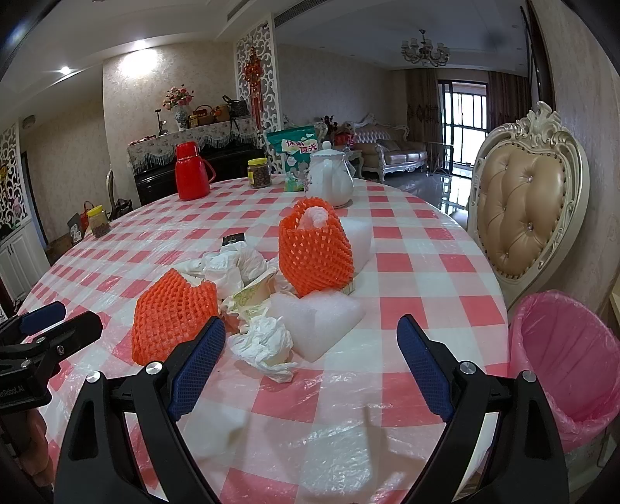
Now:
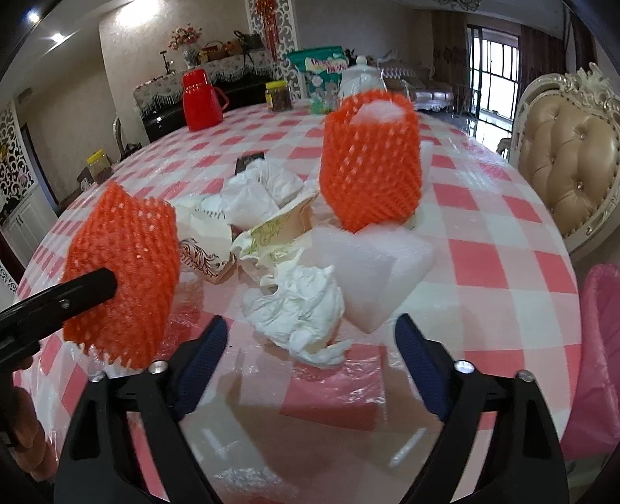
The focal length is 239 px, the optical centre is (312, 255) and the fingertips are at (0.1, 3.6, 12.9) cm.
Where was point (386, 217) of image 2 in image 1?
[326, 285]
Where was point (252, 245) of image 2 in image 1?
[234, 305]
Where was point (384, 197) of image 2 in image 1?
[319, 273]
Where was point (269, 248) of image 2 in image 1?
[246, 307]
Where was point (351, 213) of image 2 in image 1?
[300, 284]
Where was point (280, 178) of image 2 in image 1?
[252, 263]
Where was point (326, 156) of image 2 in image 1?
[280, 248]
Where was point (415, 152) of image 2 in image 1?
[340, 243]
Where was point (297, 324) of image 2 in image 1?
[260, 349]
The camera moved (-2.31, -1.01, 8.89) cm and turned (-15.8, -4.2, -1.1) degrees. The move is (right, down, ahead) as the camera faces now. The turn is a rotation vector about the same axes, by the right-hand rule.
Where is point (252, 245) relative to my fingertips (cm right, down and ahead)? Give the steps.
In image 1: (234, 305)
Lens distortion: small
With the camera's turn undone = (234, 305) rotated by (15.8, 4.2, 1.1) degrees = (254, 237)
Parallax in y = 237 - 245 = -8 px, too small to triangulate
Estimated depth ≈ 16.3 cm
Right of the camera = (x - centre x) × depth / focal length = (252 - 312) × 16.3 / 239 = -4.1 cm
Down from the camera = (y - centre y) × depth / focal length = (245 - 255) × 16.3 / 239 = -0.7 cm
Offset = (right, down, depth) - fingertips = (-4.1, -0.7, 16.3) - (0.1, 3.6, 12.9) = (-4.2, -4.3, 3.4) cm
Between the fingers? no
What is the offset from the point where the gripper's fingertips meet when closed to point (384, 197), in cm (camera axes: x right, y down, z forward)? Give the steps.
In image 1: (319, 273)
Lens distortion: too large to triangulate
Estimated depth ≈ 16.1 cm
Right of the camera ≈ 5.2 cm
Down from the camera ≈ -4.2 cm
Offset = (right, down, depth) - fingertips = (5.2, -4.2, 16.1) - (0.1, 3.6, 12.9) = (5.1, -7.8, 3.2) cm
Between the fingers? no
